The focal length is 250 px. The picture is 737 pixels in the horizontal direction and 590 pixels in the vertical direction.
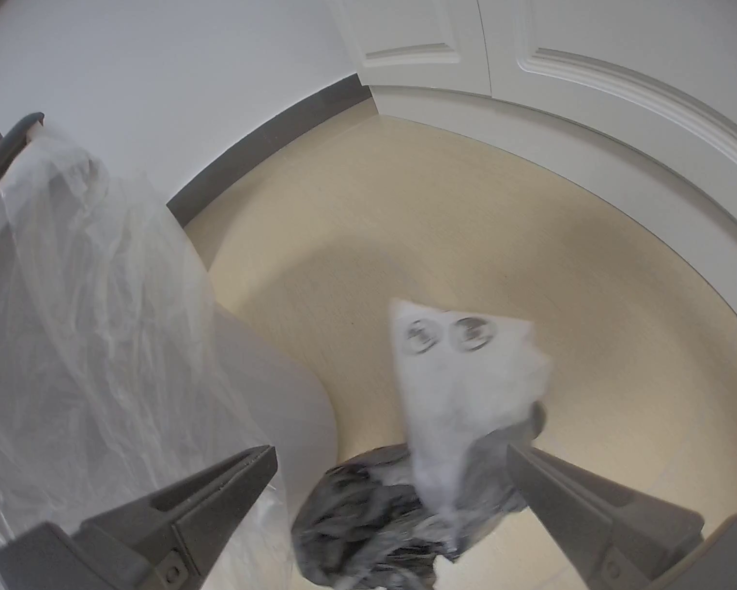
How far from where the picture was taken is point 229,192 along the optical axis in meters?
0.690

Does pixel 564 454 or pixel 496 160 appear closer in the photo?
pixel 564 454

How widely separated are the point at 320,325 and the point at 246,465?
0.696ft

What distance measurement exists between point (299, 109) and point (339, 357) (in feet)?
2.545

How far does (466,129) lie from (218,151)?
0.668m

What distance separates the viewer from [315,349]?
26.1 centimetres

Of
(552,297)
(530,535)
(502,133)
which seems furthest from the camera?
(502,133)

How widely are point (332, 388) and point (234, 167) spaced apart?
76.1cm

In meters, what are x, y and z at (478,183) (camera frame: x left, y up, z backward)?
(-0.148, 0.155, -0.315)

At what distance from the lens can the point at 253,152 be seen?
689 mm

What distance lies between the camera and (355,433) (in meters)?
0.198

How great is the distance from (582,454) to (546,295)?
14.0cm

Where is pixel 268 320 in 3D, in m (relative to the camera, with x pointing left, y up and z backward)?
(0.129, -0.031, -0.315)

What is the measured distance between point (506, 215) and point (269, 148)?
28.78 inches

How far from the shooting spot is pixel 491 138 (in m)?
0.345

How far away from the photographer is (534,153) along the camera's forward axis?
0.291 m

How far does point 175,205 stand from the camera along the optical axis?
0.652 m

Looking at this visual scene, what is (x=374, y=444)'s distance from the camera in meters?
0.187

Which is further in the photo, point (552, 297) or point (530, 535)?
point (552, 297)

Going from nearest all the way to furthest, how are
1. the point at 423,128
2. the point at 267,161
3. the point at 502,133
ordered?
the point at 502,133 → the point at 423,128 → the point at 267,161

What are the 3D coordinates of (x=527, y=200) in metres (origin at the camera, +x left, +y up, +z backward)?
(-0.193, 0.121, -0.270)

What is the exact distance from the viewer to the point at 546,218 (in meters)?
0.246

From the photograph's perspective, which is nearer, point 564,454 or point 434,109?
point 564,454
